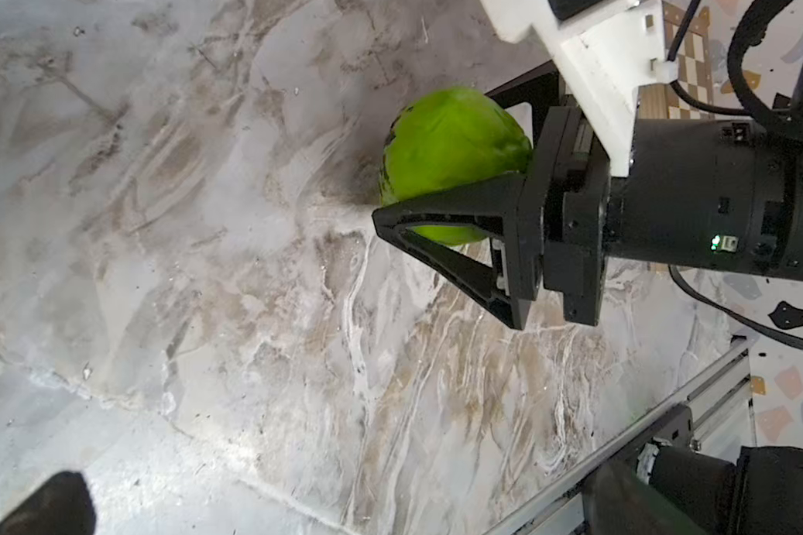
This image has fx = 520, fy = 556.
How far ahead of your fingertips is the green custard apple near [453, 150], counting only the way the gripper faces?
About 161 mm.
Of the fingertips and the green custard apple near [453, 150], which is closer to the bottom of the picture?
The fingertips are nearer the bottom of the picture than the green custard apple near [453, 150].
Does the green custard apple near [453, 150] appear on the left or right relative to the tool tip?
I'd say right.
